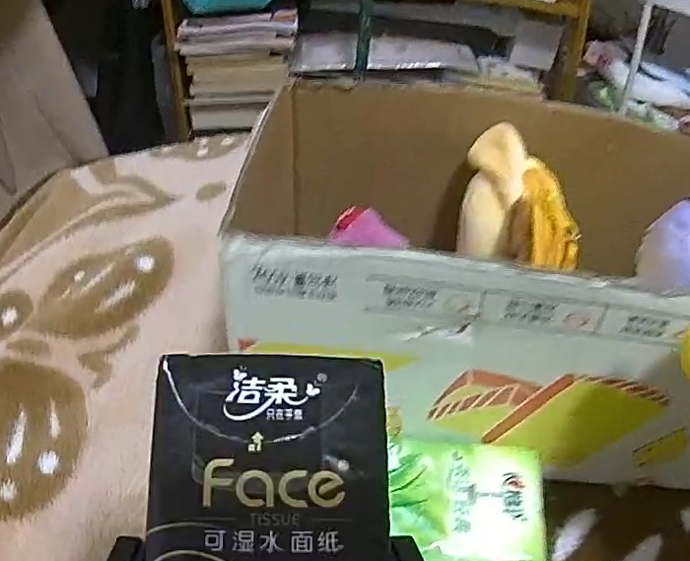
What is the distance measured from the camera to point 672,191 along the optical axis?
301 mm

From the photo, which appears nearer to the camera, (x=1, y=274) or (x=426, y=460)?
(x=426, y=460)

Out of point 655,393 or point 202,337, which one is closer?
point 655,393

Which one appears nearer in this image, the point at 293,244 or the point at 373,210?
the point at 293,244

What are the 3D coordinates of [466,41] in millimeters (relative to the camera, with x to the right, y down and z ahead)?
(224, -433, 1024)

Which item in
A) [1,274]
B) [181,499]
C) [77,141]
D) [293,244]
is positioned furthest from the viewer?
[77,141]

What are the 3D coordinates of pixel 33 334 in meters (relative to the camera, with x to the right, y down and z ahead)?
(-0.178, 0.026, 0.316)

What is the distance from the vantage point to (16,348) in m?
0.31

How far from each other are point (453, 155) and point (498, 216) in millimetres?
56

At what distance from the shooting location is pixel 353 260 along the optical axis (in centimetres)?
17.6

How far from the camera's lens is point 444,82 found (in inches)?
40.36

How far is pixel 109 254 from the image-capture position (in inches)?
14.51

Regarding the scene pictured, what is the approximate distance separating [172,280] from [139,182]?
132mm

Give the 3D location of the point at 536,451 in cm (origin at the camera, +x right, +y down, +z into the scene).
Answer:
(7.7, 6.4, 22.4)

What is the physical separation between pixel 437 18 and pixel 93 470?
94.9cm

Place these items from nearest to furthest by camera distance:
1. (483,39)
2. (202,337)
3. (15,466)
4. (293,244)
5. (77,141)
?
1. (293,244)
2. (15,466)
3. (202,337)
4. (77,141)
5. (483,39)

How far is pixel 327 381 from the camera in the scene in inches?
4.65

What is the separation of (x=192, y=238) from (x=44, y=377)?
5.12 inches

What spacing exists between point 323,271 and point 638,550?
0.19 meters

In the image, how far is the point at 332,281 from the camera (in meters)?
0.18

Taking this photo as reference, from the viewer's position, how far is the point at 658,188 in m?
0.30

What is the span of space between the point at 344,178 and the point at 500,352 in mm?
144

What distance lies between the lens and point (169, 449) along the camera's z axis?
0.356ft
